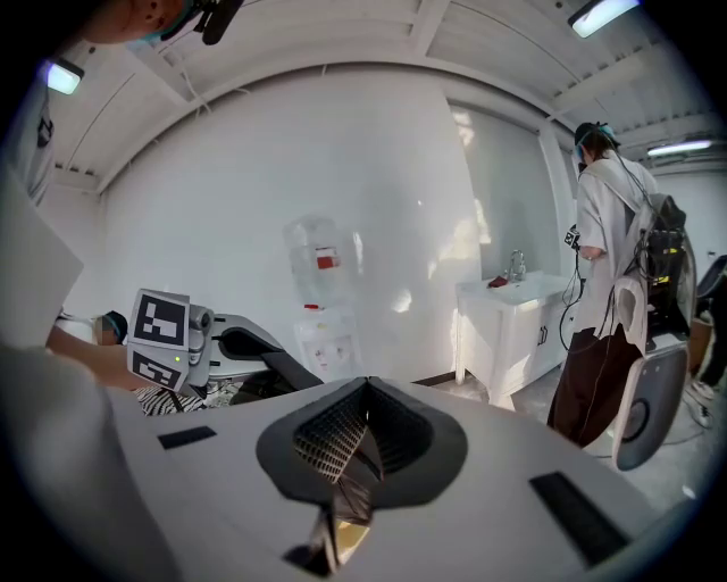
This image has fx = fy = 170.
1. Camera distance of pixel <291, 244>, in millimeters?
765 mm
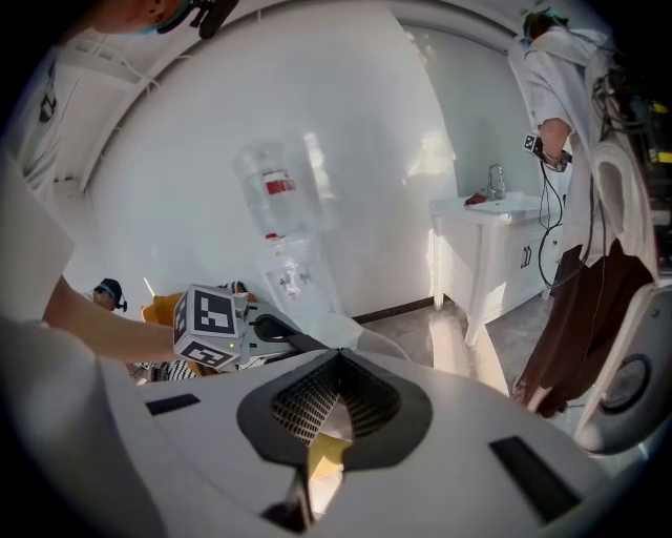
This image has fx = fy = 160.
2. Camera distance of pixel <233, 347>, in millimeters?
147 mm
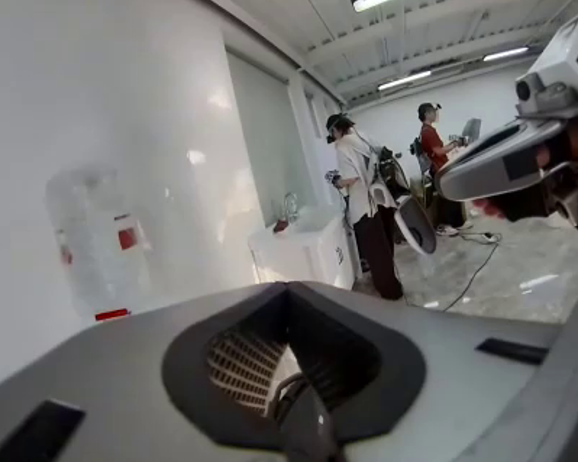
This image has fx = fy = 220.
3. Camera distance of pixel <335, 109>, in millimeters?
3994 mm
